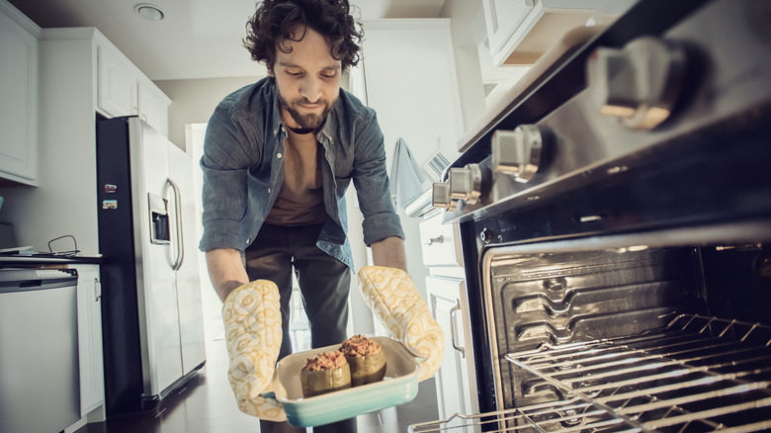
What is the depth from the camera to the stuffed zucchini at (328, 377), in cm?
67.5
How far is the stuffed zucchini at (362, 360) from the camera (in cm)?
72.5
